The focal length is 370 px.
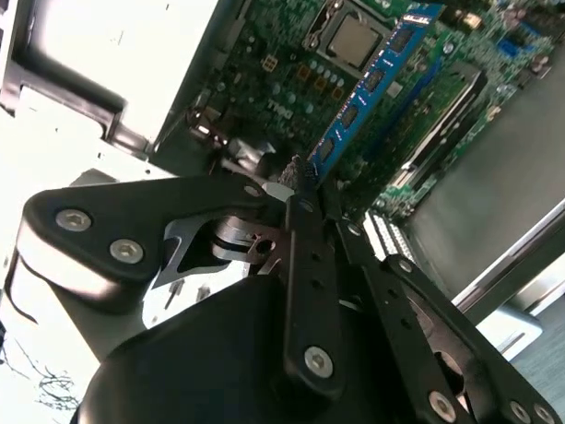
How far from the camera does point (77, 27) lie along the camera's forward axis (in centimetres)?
18.3

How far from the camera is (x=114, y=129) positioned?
206 millimetres

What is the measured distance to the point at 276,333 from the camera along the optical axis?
0.07m

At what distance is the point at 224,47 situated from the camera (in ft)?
1.06

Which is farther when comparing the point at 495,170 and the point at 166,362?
the point at 495,170

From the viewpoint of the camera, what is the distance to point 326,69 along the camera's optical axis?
1.068 feet

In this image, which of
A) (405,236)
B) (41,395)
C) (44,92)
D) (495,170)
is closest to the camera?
(44,92)

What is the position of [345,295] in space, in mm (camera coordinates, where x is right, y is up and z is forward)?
(18, -24, 104)

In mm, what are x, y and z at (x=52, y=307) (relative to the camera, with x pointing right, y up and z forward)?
(-46, -19, 73)

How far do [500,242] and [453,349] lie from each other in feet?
0.72

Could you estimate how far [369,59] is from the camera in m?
0.32

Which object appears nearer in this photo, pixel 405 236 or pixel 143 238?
pixel 143 238

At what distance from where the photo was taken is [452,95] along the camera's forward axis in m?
0.28

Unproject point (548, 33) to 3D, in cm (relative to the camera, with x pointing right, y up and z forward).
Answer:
(22.6, 15.1, 30.5)

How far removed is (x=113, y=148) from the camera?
0.667 feet

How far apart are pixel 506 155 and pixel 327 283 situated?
30.2cm

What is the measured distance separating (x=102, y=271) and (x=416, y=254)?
336 millimetres

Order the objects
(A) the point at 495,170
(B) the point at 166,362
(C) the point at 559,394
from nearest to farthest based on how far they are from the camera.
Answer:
1. (B) the point at 166,362
2. (A) the point at 495,170
3. (C) the point at 559,394

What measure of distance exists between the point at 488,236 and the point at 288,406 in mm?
287

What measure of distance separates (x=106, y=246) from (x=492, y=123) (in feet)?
1.23

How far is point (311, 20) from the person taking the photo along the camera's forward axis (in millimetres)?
307

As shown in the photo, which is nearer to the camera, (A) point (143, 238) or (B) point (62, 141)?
(A) point (143, 238)

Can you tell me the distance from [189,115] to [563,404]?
2.67m
